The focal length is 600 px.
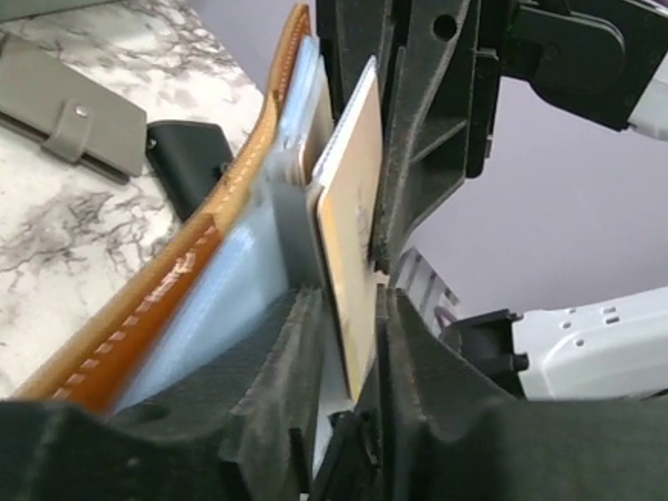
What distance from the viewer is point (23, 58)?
39.8 centimetres

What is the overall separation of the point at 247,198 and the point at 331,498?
1.138 ft

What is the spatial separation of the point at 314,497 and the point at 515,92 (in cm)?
44.4

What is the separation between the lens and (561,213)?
0.66m

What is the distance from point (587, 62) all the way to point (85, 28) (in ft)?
1.34

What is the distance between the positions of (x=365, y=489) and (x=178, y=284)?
38.4cm

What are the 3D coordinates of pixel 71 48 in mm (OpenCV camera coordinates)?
(-203, -157, 471)

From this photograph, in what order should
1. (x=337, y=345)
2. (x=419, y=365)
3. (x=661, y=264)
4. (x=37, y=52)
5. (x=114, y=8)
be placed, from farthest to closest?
1. (x=661, y=264)
2. (x=114, y=8)
3. (x=37, y=52)
4. (x=337, y=345)
5. (x=419, y=365)

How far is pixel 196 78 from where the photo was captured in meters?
0.59

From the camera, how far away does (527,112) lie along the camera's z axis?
2.055 ft

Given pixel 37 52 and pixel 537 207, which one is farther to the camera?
pixel 537 207

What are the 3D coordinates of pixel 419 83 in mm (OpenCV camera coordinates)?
(27, -52, 185)

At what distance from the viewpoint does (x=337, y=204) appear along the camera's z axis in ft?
0.45

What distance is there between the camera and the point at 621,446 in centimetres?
3.1

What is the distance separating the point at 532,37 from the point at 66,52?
36.3cm

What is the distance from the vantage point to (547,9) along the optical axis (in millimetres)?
253

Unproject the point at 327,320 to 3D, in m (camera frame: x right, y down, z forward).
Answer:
(-0.001, 0.017, 0.145)

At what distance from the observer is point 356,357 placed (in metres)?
0.17

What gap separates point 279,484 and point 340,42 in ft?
0.46

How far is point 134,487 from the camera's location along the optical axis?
49mm

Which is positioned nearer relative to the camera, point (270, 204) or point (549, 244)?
point (270, 204)

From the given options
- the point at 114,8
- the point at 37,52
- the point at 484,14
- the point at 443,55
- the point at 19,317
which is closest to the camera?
the point at 443,55

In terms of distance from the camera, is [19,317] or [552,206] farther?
[552,206]
